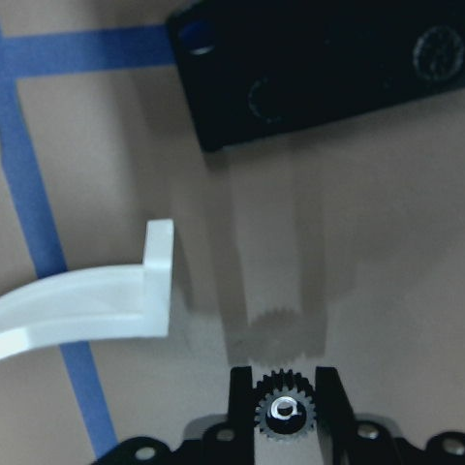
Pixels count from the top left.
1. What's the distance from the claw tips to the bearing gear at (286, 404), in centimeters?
About 0.8 centimeters
